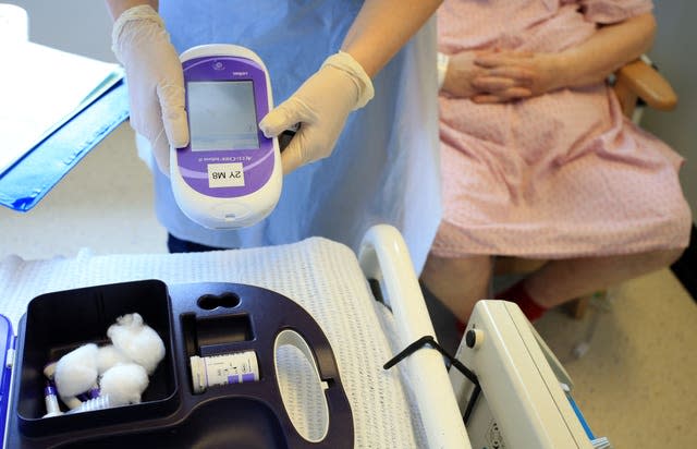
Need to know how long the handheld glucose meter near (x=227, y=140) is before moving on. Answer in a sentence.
I make the handheld glucose meter near (x=227, y=140) about 16.5 centimetres.

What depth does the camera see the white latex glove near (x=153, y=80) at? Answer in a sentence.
It's about 92.9 centimetres away.

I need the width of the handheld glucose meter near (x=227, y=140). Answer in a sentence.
I'd say 9.7 centimetres.

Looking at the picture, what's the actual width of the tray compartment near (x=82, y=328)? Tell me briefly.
12.7 centimetres

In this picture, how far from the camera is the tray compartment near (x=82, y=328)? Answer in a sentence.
It's about 85.0 centimetres away.

